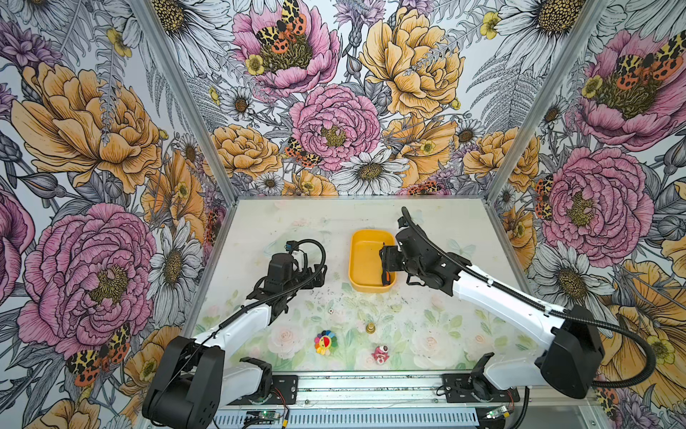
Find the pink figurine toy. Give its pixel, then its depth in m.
(381, 355), 0.774 m
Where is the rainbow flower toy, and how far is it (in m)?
(326, 342), 0.825 m
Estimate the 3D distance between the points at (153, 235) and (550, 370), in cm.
97.9
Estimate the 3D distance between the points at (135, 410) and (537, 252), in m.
1.325
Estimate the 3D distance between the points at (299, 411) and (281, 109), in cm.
94.4
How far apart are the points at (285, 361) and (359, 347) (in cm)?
22.4
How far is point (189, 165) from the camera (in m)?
0.954
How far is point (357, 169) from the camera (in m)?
1.160
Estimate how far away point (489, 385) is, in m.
0.648
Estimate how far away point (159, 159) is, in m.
0.804
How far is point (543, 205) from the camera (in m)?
0.947
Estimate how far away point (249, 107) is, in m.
0.954
